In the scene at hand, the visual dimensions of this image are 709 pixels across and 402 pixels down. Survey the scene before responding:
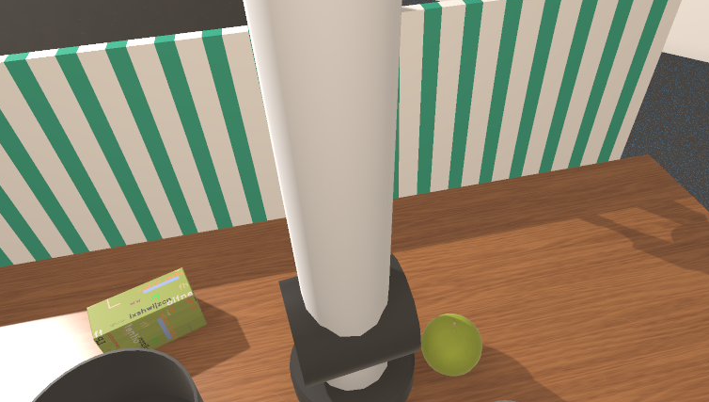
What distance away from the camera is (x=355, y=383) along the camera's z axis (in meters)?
0.519

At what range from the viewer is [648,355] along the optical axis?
22.57 inches

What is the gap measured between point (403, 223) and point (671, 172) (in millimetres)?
1700

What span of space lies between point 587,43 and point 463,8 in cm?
22.4

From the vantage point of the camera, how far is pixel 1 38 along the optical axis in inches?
85.42

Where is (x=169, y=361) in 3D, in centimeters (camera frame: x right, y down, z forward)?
(-18.7, 16.3, 50.6)

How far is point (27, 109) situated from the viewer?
663 millimetres

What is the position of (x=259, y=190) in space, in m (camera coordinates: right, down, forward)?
(-0.157, -0.017, 0.825)

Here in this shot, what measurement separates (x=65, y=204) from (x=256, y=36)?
65.6cm

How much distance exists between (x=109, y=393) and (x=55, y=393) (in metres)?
0.059

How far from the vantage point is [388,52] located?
26.0 centimetres

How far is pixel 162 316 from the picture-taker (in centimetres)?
59.4

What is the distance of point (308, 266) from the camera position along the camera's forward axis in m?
0.385

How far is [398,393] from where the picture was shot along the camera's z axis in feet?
1.713

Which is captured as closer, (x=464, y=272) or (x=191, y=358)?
(x=191, y=358)

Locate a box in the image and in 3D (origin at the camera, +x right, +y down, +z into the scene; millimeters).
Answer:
(147, 314), at (-241, 132, 581)

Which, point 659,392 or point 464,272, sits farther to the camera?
point 464,272
